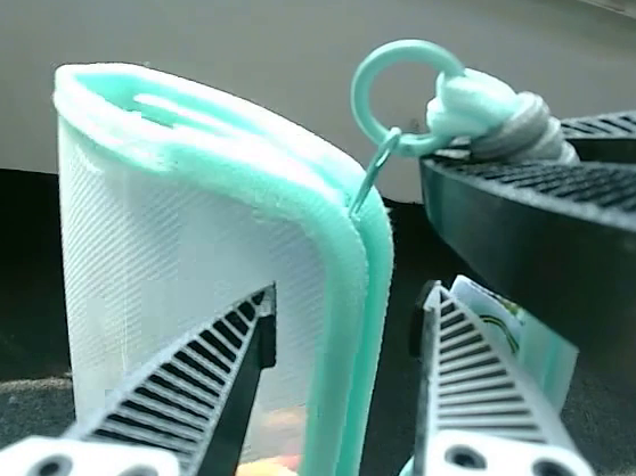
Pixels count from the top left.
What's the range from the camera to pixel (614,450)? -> 39.9 centimeters.
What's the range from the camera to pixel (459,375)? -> 9.9 centimeters.
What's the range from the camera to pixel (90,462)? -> 6.9 centimeters.
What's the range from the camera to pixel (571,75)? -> 48.8 centimeters.
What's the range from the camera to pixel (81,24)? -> 31.9 centimeters.
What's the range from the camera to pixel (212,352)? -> 10.4 centimeters.
